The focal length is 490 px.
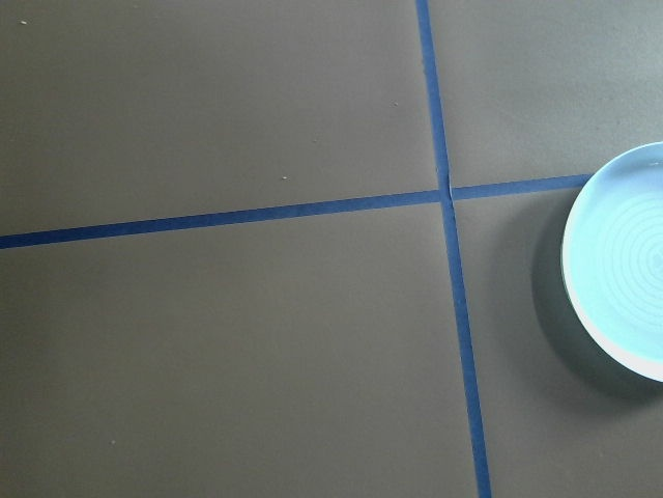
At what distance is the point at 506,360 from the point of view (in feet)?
1.191

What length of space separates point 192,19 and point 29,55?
0.128 meters

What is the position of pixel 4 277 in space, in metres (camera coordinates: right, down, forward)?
(-0.240, 0.014, 0.357)

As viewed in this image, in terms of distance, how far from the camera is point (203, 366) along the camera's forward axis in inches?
14.00

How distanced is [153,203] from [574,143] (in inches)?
12.91

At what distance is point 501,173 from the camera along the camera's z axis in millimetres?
377

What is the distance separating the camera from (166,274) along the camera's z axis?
1.187 feet

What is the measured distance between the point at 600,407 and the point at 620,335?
55 millimetres

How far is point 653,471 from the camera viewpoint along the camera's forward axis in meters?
0.358

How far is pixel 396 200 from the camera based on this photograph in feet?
1.223

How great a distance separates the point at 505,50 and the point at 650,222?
0.571 ft

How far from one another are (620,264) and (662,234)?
41 mm

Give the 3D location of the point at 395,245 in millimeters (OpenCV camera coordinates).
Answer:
(48, -10, 369)

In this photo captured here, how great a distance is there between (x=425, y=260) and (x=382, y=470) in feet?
0.511

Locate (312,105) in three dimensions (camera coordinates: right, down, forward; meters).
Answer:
(-0.015, -0.119, 0.378)

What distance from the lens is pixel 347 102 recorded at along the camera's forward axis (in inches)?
14.94

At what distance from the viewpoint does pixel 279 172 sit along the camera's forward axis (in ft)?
1.222

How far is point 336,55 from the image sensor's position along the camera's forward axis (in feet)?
1.256
